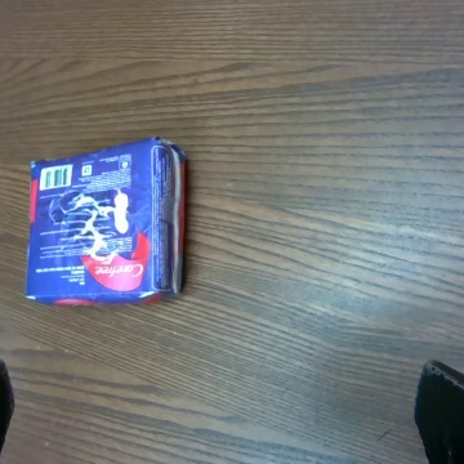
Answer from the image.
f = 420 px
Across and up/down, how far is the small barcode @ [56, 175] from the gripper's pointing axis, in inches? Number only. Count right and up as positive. [-5.1, -1.2]
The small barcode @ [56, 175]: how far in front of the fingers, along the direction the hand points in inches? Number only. 10.1
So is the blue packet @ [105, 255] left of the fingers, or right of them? left
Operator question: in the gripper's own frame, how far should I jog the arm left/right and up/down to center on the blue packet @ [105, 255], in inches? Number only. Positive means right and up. [-3.2, -3.0]
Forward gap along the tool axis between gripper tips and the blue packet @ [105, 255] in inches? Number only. 7.9
